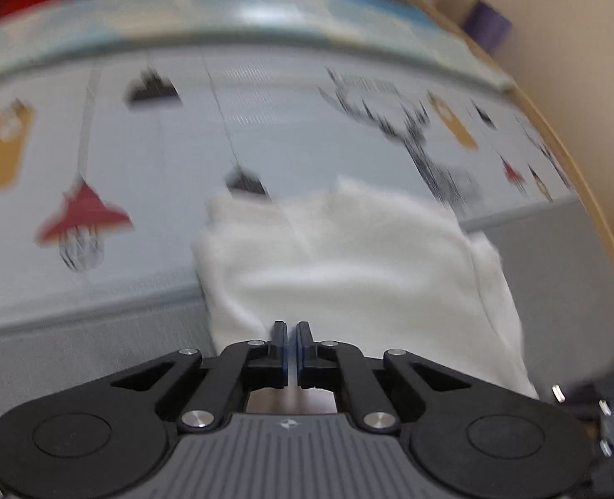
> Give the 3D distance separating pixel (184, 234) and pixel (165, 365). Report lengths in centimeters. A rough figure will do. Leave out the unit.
14
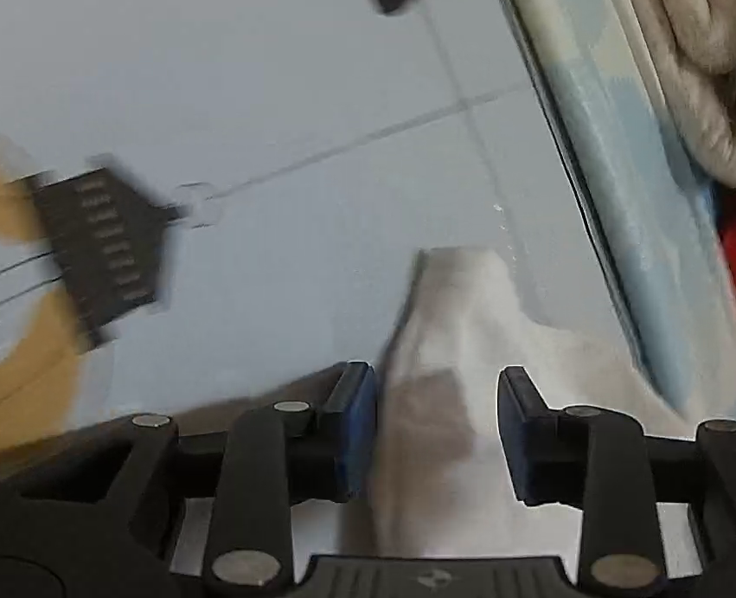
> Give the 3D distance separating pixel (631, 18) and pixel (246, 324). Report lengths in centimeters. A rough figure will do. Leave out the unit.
45
